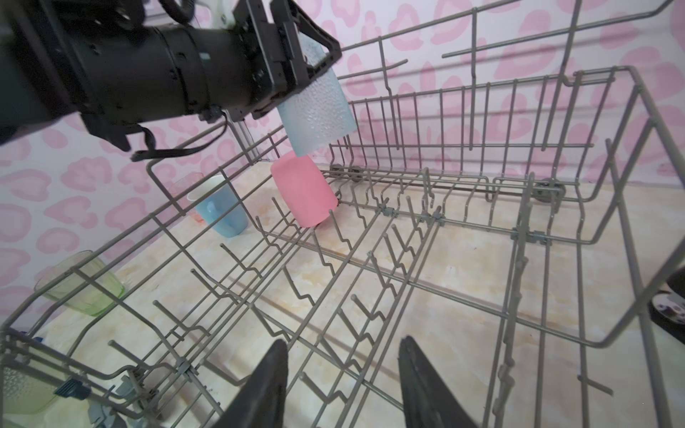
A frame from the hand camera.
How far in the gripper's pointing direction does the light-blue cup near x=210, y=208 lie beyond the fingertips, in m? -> Still 0.33 m.
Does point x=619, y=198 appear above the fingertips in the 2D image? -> Yes.
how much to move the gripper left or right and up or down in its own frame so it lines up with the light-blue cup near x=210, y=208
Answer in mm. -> You'd move 232 mm left and 98 mm down.
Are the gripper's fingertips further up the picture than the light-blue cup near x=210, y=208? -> No.
